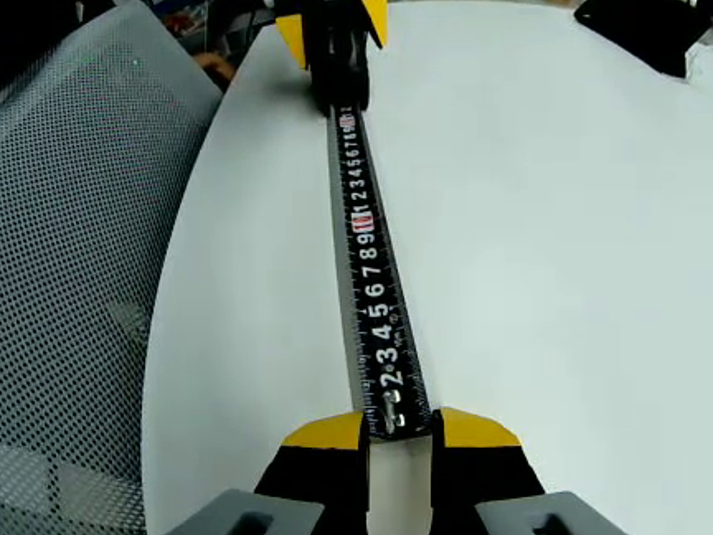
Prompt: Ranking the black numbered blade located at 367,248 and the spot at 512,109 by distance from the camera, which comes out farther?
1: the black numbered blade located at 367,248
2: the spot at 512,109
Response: 2: the spot at 512,109

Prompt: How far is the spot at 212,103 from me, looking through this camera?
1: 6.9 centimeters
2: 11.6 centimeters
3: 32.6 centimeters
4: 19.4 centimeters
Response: 3: 32.6 centimeters

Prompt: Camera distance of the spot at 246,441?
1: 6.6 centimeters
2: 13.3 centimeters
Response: 2: 13.3 centimeters

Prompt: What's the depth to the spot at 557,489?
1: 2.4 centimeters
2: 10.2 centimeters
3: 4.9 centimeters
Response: 2: 10.2 centimeters

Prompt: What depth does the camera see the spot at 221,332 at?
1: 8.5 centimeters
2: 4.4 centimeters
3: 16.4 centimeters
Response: 3: 16.4 centimeters

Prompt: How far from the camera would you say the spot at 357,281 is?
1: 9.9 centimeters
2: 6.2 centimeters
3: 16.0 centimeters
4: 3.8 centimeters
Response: 3: 16.0 centimeters

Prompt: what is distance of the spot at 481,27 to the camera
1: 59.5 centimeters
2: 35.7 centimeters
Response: 2: 35.7 centimeters

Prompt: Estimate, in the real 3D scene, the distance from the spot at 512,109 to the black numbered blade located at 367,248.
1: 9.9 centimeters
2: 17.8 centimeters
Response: 2: 17.8 centimeters

